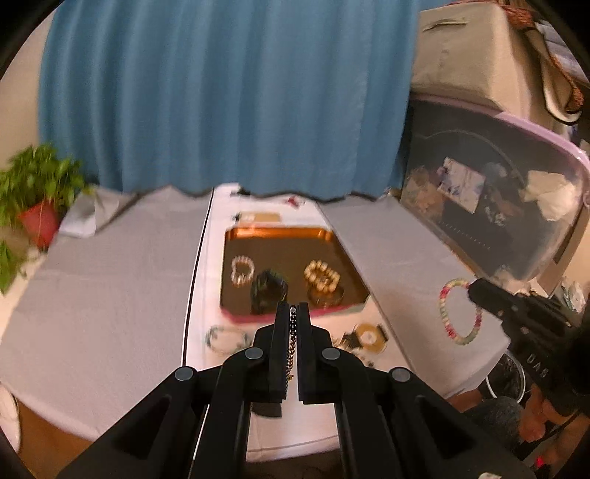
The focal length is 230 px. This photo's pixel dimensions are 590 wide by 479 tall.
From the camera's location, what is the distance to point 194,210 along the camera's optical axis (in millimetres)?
588

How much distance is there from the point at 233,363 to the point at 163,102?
0.713m

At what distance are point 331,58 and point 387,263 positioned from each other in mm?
552

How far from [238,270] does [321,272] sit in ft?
0.510

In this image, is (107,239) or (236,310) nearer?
(236,310)

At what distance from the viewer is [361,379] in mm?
64

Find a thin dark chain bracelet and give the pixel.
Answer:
(292, 332)

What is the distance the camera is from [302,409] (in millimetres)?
226

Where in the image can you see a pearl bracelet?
(242, 271)

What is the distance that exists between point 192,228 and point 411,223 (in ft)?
2.099

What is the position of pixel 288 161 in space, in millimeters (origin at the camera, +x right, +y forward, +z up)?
(-13, 623, 257)

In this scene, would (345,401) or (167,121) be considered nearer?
(345,401)

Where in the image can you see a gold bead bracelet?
[323, 276]

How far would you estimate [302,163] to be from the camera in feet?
2.063

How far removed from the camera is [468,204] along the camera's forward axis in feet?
1.552

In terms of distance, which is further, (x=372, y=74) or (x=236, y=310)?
(x=372, y=74)

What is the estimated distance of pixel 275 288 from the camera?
0.359 metres

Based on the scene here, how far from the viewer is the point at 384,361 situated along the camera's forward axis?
28.7 centimetres

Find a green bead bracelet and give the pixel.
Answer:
(227,339)

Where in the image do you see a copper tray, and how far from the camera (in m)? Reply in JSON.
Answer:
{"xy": [280, 234], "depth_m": 0.532}

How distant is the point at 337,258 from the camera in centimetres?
48.1

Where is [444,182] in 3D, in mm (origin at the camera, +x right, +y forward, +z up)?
(454, 551, 204)
